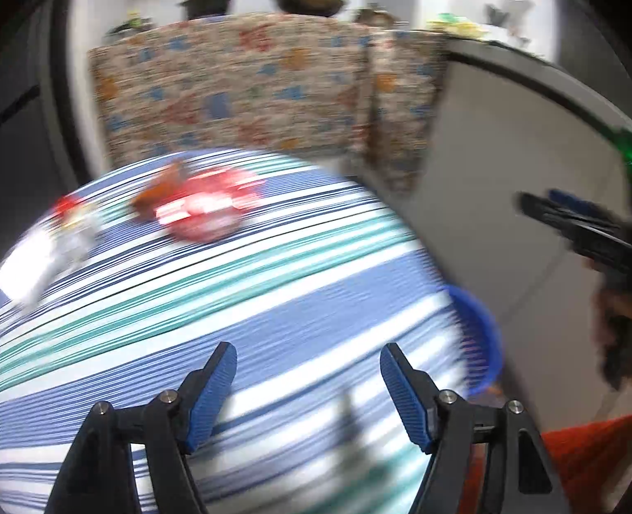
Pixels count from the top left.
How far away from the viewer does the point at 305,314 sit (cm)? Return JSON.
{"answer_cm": 19.0}
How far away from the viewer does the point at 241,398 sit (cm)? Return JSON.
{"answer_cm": 13.7}
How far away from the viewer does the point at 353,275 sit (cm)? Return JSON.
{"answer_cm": 22.6}
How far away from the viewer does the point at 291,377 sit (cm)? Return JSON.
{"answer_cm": 15.2}
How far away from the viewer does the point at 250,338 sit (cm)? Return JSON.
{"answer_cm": 16.9}
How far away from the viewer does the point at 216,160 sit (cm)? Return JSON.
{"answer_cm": 38.0}
